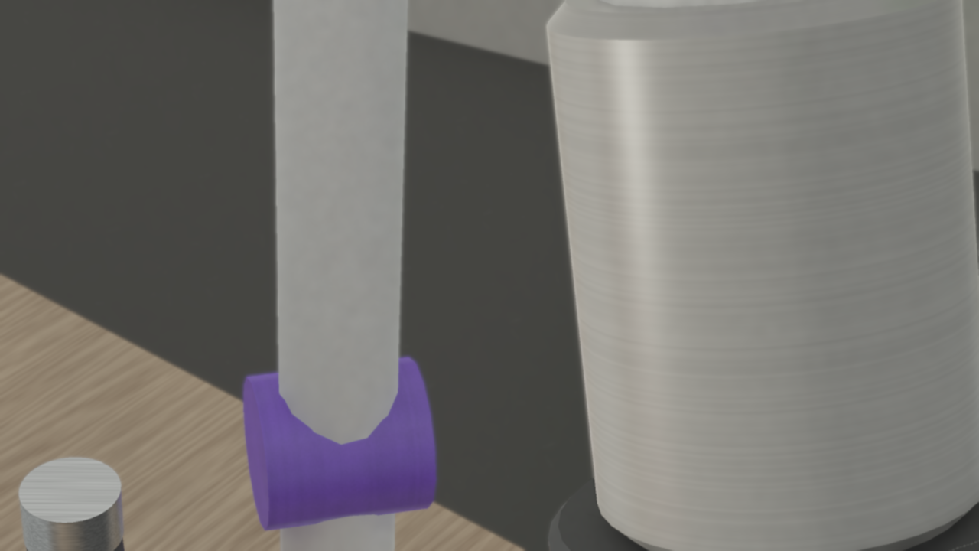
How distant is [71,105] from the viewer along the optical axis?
9.990 feet

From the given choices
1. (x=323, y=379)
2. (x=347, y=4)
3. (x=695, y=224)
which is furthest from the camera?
(x=323, y=379)

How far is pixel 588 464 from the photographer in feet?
8.004

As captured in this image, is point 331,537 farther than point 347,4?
Yes

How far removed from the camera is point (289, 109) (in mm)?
682

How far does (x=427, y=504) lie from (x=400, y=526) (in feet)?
0.685

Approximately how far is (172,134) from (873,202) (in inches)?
108.71

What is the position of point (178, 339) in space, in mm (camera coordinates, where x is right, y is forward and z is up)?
(-374, 2601, -77)

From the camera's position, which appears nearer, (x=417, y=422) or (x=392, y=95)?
(x=392, y=95)

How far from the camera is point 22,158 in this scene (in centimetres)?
292.4

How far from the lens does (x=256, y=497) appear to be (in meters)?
0.785

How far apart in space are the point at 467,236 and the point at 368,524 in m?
2.039

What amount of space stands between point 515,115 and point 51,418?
2075 millimetres

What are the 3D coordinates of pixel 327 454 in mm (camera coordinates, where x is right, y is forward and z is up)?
(-56, 751, -62)

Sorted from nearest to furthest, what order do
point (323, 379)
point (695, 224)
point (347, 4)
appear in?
point (695, 224)
point (347, 4)
point (323, 379)

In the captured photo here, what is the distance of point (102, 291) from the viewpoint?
2.676 meters

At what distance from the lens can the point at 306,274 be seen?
0.715 meters

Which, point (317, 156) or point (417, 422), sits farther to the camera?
point (417, 422)

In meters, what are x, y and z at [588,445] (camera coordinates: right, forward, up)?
(0.113, 2.468, -0.194)

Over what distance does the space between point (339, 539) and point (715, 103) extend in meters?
0.522

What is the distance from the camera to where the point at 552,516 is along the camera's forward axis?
2.363 m

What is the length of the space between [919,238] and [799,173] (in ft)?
0.067

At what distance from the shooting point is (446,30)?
324.3 centimetres
